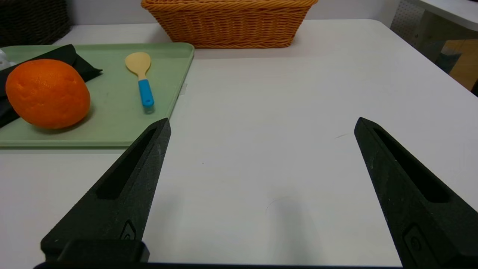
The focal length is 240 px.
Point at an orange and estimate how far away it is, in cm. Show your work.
Pixel: (45, 86)
Edge pixels: (41, 59), (54, 128)
Apparent span = √((54 − 41)² + (128 − 59)²) = 70 px
Physical span ≈ 7.4 cm
Depth = focal length × physical span ÷ apparent span = 240 × 7.4 ÷ 70 = 25.4 cm
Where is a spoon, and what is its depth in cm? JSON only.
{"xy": [138, 59], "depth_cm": 40.5}
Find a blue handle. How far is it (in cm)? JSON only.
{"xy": [145, 89], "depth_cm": 32.2}
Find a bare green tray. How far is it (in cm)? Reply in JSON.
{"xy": [117, 120], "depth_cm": 30.0}
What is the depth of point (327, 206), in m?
0.209
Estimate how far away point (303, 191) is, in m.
0.220
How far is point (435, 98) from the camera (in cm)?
32.1
